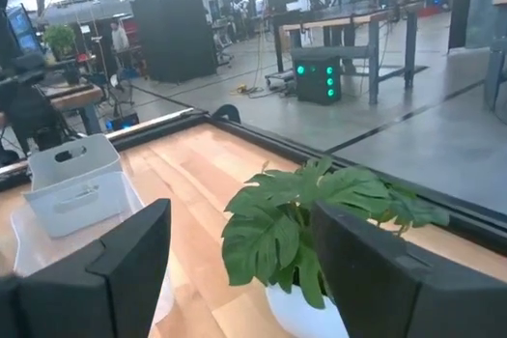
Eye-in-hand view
### Along the gripper's forward direction, how far do the fingertips have left to the white bin at pixel [71, 198]?
271 millimetres.

### The white bin at pixel [71, 198]: left or right of the hand?
Left.

